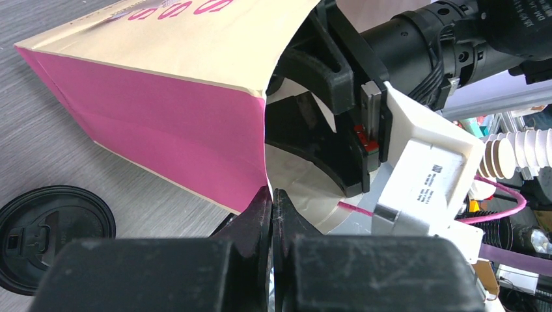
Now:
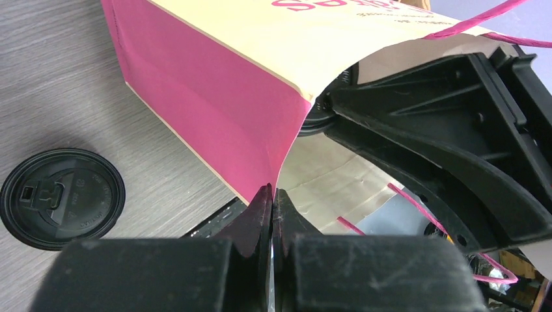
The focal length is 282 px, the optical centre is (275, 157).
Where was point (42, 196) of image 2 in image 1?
[29, 242]
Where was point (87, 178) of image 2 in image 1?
[73, 214]
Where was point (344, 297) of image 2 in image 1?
on the gripper
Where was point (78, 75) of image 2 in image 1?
[46, 117]
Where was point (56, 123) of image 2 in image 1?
[33, 169]
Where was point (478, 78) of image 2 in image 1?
moved
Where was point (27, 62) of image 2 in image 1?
out of view
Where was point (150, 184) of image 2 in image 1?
[143, 211]
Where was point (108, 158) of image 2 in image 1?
[94, 193]
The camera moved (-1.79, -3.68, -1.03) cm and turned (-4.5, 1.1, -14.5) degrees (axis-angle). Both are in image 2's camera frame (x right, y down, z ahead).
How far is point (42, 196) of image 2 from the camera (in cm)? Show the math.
Match in image 1: (29, 242)
Lens distortion: small
Without the rotation = (29, 242) rotated by (4.5, -1.1, 14.5) degrees = (11, 155)
Shift in y = 155 - 196 = -41 px
Pixels from centre = 155 - 157 = -2 px
Depth = (focal length * move down - pixels from centre * move ahead) / shift = (282 * (-3.68) - (-2) * (-1.03)) / (-41) = (-1037.76 - 2.06) / (-41) = -1039.82 / (-41) = 25.4 cm
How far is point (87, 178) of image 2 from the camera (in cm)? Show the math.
Match in image 1: (73, 214)
Lens distortion: small
Without the rotation = (73, 214) rotated by (4.5, -1.1, 14.5) degrees = (61, 139)
Shift in y = 139 - 178 = -39 px
Pixels from centre = 139 - 157 = -18 px
Depth = (focal length * move down - pixels from centre * move ahead) / shift = (282 * (-3.68) - (-18) * (-1.03)) / (-39) = (-1037.76 - 18.54) / (-39) = -1056.3 / (-39) = 27.1 cm
